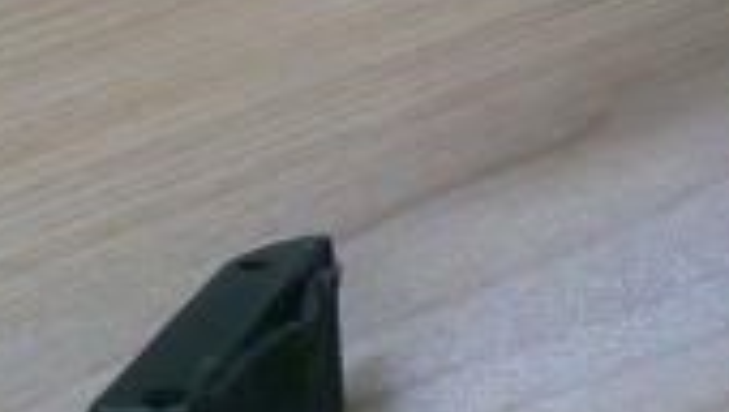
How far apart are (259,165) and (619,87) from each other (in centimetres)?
5.0

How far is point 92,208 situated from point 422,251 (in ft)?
0.14

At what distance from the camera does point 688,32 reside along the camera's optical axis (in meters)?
0.13

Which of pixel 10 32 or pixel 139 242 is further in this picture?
pixel 10 32

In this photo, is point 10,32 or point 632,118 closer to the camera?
point 632,118

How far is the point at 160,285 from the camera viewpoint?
0.12m

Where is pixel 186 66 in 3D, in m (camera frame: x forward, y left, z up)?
(0.140, 0.024, 0.020)

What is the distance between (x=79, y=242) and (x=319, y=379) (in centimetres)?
5.1

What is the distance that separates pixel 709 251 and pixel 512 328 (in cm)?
2.7

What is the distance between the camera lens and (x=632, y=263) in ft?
0.37

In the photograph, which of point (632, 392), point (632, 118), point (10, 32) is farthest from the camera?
point (10, 32)

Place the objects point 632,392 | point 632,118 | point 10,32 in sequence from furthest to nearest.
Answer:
point 10,32
point 632,118
point 632,392

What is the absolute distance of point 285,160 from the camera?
0.421 ft

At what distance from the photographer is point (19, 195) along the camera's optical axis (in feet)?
0.43

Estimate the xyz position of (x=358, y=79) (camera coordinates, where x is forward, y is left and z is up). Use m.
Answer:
(0.134, 0.000, 0.018)

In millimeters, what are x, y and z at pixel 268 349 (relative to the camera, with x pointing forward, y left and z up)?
(77, 7, -12)

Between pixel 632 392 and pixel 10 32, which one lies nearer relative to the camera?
pixel 632 392

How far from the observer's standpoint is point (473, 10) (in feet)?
0.45

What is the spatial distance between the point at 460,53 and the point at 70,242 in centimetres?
5.8

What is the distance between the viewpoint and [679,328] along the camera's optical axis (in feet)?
0.35

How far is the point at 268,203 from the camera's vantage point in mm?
125

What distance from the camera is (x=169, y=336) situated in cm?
7.8

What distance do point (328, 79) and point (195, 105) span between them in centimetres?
1.8
